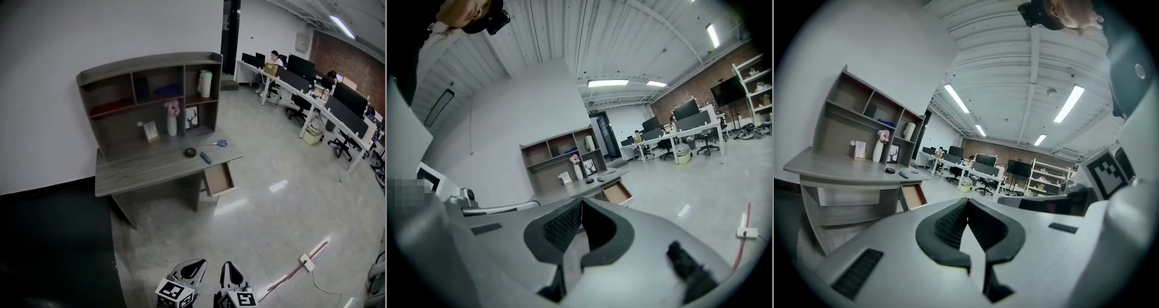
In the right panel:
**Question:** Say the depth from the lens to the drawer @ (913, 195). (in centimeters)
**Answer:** Around 65.3 centimeters.

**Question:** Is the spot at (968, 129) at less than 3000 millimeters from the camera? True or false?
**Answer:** false

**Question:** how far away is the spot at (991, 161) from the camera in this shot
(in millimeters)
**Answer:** I'd estimate 2547 millimeters.

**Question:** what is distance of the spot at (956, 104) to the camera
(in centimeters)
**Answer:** I'd say 316.3 centimeters.

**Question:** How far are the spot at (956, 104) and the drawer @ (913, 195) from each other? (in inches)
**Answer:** The distance is about 131.8 inches.

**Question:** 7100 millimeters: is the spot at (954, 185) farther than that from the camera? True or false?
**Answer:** false

